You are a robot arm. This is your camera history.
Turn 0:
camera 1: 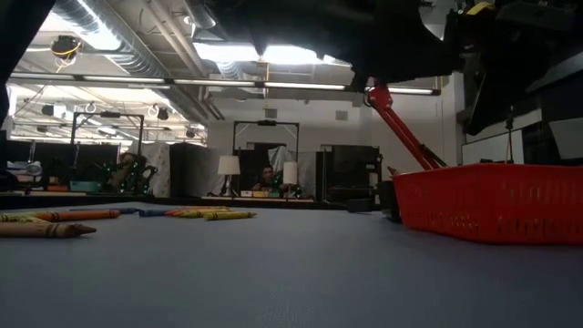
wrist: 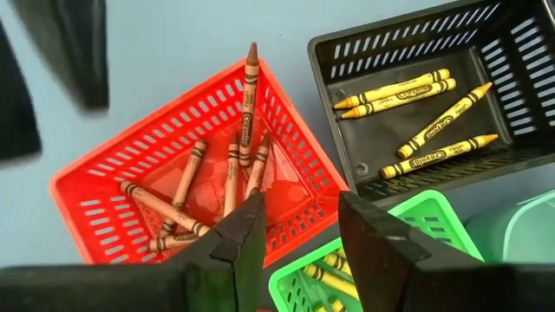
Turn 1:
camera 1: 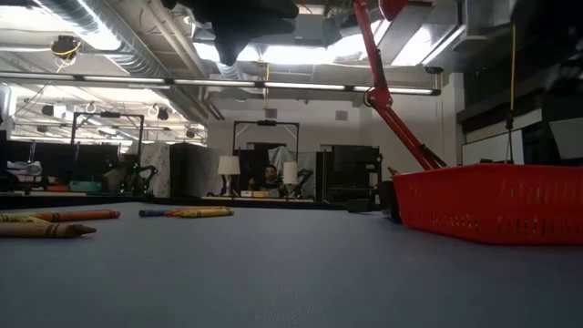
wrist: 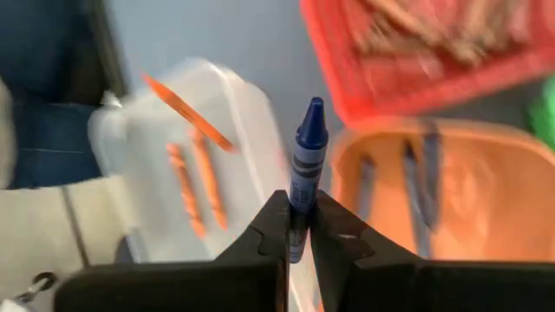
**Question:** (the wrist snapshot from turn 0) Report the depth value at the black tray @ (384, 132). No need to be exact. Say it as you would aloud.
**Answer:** two hundred nineteen millimetres

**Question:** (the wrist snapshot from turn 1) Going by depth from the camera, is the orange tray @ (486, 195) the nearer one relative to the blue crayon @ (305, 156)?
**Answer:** no

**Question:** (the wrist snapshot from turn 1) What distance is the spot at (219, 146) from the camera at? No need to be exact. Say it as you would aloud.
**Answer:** two hundred thirty-one millimetres

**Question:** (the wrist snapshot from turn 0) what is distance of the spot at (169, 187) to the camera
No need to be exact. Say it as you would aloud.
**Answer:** two hundred twenty-one millimetres

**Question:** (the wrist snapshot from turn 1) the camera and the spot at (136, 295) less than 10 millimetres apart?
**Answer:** no

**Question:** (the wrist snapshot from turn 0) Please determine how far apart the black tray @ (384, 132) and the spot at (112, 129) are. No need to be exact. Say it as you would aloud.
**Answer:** two hundred twenty-one millimetres

